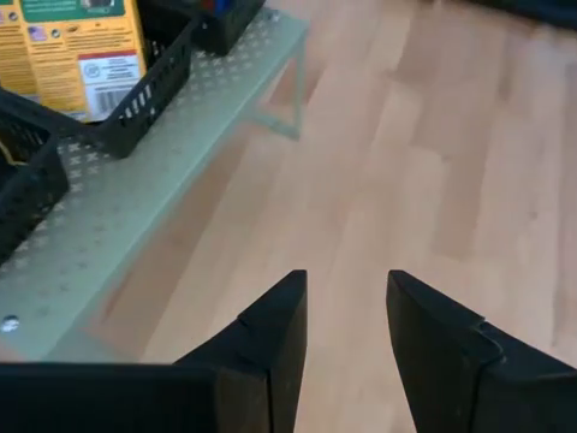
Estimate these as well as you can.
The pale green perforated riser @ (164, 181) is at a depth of 26.8 centimetres.
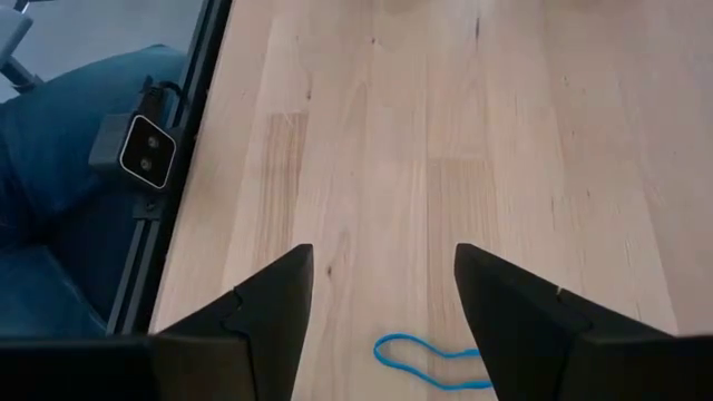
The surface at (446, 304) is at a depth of 22.7 centimetres.
